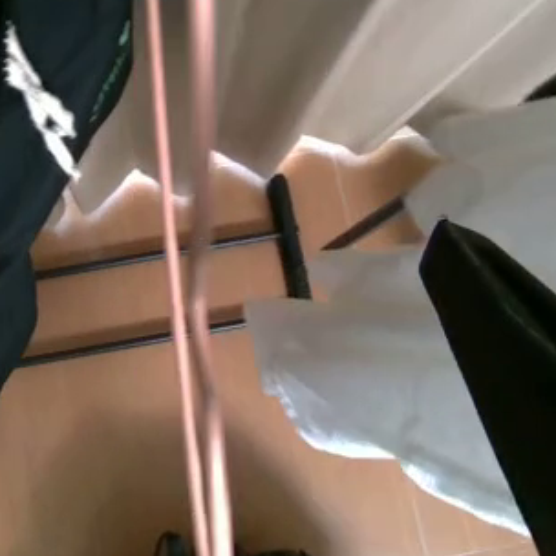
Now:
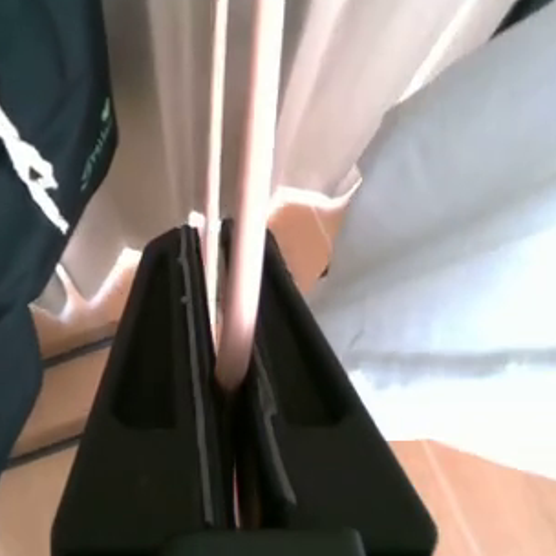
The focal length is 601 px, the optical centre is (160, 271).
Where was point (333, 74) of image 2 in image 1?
[392, 29]
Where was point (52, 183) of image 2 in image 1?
[69, 132]
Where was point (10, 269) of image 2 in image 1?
[12, 220]
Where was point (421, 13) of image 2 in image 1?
out of view
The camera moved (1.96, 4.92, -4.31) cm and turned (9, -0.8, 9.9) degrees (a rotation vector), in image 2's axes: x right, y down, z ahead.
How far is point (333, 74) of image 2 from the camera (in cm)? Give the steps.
Match in image 1: (392, 29)
Lens distortion: small
With the camera's turn undone = (392, 29) rotated by (-9, 0.8, -9.9) degrees = (354, 97)
Disparity in y = 97 - 74 = 23 px
Pixels from centre = 97 - 271 = -174 px
Depth = (focal length * move down - pixels from centre * move ahead) / disparity = (601 * 4.92 - (-174) * (-4.31)) / 23 = (2956.92 - 749.94) / 23 = 2206.98 / 23 = 96.0 cm
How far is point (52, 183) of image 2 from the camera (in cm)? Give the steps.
Match in image 1: (69, 132)
Lens distortion: small
With the camera's turn undone = (69, 132) rotated by (-9, 0.8, -9.9) degrees = (65, 245)
Disparity in y = 245 - 183 = 62 px
Pixels from centre = 245 - 271 = -26 px
Depth = (focal length * move down - pixels from centre * move ahead) / disparity = (601 * 4.92 - (-26) * (-4.31)) / 62 = (2956.92 - 112.06) / 62 = 2844.86 / 62 = 45.9 cm
